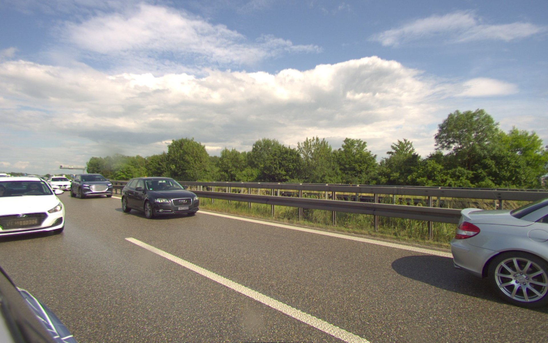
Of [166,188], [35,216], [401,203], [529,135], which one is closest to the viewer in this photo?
[35,216]

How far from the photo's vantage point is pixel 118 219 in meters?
9.66

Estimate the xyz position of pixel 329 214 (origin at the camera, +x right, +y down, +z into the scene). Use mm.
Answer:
(1942, 1396, 9292)

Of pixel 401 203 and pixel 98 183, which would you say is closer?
pixel 401 203

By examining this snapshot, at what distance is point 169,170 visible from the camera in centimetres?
7438

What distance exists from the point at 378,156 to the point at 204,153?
4337cm

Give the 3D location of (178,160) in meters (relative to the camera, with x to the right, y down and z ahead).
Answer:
(-24.20, -2.64, 75.75)

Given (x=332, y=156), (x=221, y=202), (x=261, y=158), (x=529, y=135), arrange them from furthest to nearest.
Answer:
(x=261, y=158) → (x=332, y=156) → (x=529, y=135) → (x=221, y=202)

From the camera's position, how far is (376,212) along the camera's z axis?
23.7 feet

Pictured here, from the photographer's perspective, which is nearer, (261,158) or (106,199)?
(106,199)

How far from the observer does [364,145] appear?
5022cm

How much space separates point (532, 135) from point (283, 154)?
99.8 ft

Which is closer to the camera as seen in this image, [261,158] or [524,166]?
[524,166]

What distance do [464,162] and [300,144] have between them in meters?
21.6

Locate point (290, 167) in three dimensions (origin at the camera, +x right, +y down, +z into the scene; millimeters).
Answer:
(3278, -452, 45126)

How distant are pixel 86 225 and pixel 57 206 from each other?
1.29m

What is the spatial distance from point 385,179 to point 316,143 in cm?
1164

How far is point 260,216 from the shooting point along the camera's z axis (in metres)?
10.1

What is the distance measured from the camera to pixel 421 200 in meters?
9.14

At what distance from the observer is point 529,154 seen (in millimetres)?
31461

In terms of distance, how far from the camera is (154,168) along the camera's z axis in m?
74.4

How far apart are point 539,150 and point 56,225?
44986 millimetres

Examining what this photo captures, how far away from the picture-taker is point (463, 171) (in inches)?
1085
